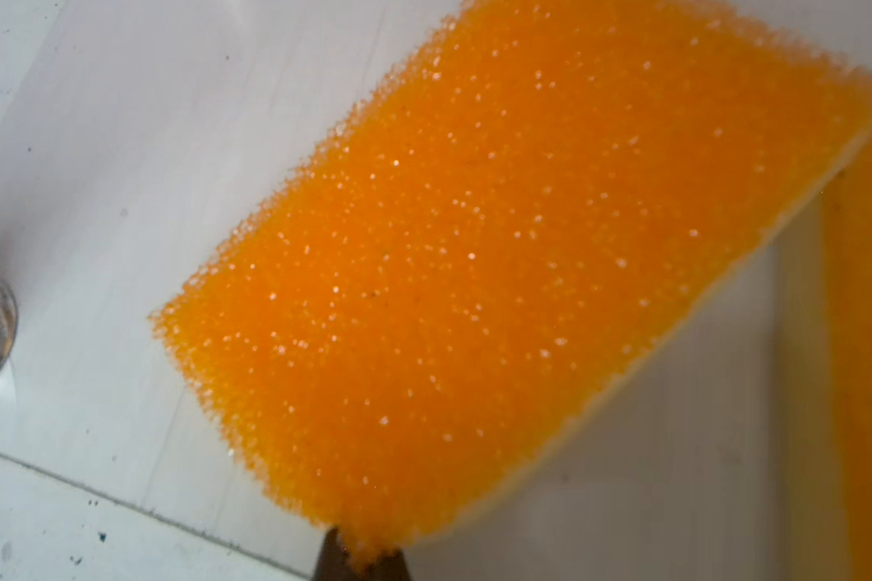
Query: Is the orange sponge at column 509, row 250 within a radius of 2 cm around the gripper fingertips? (yes/no)
Result: no
